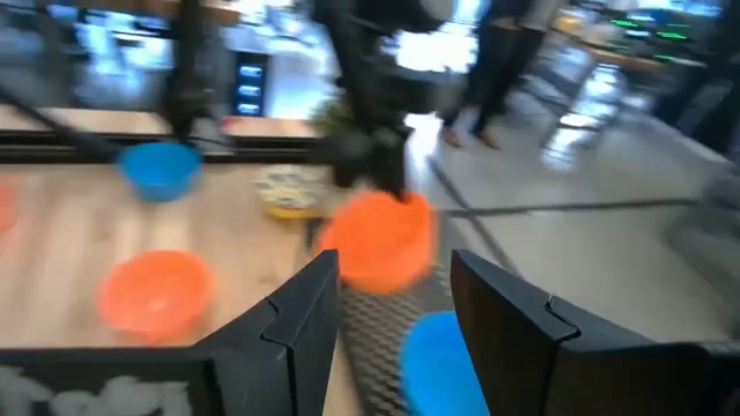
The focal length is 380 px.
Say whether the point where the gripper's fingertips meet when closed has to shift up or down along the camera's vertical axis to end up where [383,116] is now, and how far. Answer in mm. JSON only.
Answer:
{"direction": "up", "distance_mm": 102}

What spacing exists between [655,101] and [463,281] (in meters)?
5.657

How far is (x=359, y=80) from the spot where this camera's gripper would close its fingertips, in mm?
266

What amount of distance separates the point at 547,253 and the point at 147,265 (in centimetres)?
226.1

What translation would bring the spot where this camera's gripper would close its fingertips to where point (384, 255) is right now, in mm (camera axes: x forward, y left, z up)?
(283, -6, -33)

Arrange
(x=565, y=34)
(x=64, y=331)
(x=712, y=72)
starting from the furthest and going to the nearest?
(x=712, y=72)
(x=565, y=34)
(x=64, y=331)

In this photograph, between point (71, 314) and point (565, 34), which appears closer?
point (71, 314)

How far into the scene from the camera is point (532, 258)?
2.206 metres

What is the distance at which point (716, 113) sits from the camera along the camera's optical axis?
4014 millimetres

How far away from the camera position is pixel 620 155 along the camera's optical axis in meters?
3.725

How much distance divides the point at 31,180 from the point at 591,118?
13.845ft

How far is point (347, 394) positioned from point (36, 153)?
633 mm

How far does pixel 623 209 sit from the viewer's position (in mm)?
2909

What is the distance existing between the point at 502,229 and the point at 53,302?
2249mm

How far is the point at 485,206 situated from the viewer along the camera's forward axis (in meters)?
2.503

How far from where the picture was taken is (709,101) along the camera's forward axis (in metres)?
4.039

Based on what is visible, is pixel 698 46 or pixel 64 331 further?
pixel 698 46

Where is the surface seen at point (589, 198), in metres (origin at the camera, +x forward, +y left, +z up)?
(2.928, -1.730, 0.063)

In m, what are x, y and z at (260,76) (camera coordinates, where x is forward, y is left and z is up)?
(2.260, 0.647, 0.780)

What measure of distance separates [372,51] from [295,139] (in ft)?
1.715

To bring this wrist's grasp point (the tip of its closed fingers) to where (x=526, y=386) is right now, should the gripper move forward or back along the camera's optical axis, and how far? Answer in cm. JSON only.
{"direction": "back", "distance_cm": 4.2}

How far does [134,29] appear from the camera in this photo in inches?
94.88

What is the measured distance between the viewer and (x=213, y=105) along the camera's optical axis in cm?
66.9

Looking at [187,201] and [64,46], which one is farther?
[64,46]

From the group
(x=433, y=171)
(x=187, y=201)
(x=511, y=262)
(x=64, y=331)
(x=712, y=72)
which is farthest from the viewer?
(x=712, y=72)

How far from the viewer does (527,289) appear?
7.8 cm

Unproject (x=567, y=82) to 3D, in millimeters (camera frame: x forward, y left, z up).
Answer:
(3372, -1795, 1116)
